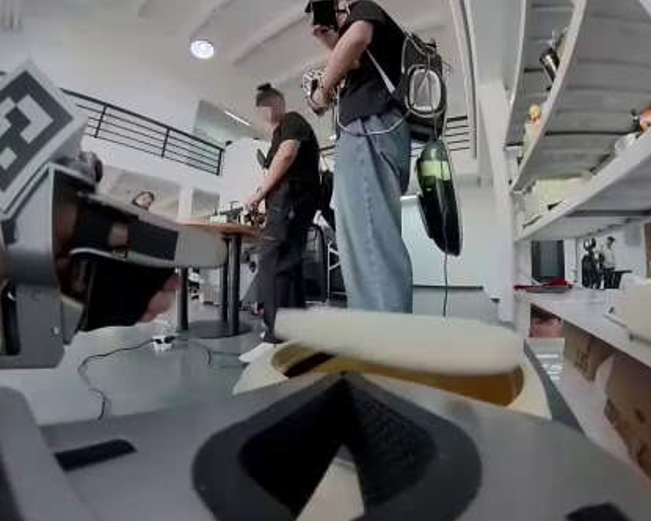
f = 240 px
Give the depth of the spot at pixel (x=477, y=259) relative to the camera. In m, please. Around 4.014 metres.
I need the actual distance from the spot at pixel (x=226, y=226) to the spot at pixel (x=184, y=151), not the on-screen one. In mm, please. Looks like 4976 millimetres.
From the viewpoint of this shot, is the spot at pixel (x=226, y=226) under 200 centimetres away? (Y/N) Y.
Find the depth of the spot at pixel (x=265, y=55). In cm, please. About 461.9 centimetres from the camera.
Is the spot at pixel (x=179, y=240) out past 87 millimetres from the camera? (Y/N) Y.
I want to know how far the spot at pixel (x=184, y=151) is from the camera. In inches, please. 191.5 inches, roughly.
